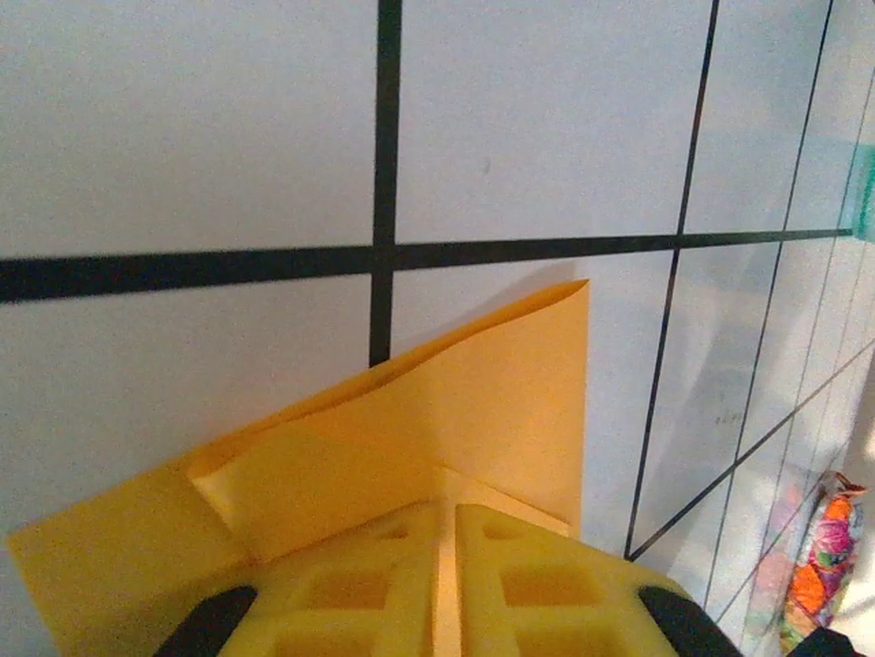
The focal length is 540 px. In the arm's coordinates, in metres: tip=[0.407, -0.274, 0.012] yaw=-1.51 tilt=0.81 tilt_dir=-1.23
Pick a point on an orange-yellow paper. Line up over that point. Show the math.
Orange-yellow paper: pixel (484, 403)
Going straight down, the gripper lands at: (430, 521)
Error right in the picture ≈ 0.011 m
Error up in the picture ≈ 0.020 m
Picture right, in the arm's axes = (cos(yaw), sin(yaw)) = (cos(-1.51), sin(-1.51)) = (0.061, -0.998)
Picture up, in the arm's axes = (-sin(yaw), cos(yaw)) = (0.998, 0.061)
Move = error right × picture right + error up × picture up = 0.011 × (0.061, -0.998) + 0.020 × (0.998, 0.061) = (0.021, -0.010) m
New position = tip + move = (0.407, -0.274) + (0.021, -0.010) = (0.428, -0.284) m
Length of the move = √(0.021² + (-0.010)²) = 0.023 m
Lined up to begin with (within 0.02 m)? 0.023 ≥ 0.02, so no
